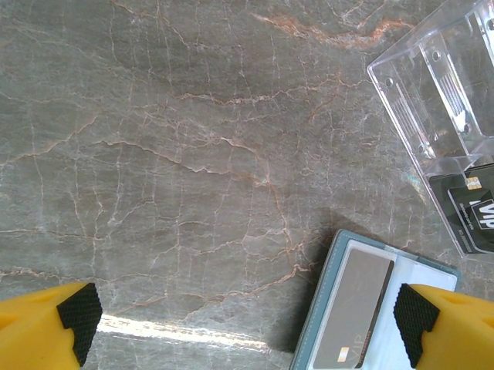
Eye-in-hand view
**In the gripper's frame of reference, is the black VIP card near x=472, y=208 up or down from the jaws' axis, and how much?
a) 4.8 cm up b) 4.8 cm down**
b

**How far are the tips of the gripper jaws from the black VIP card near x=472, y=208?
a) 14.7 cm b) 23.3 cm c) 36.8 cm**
b

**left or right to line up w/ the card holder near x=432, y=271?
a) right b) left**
a

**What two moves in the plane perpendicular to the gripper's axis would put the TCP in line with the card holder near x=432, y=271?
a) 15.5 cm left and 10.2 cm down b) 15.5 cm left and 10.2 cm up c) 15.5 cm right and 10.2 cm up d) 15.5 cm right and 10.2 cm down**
d

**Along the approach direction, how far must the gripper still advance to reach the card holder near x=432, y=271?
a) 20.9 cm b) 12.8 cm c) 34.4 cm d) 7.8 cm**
b

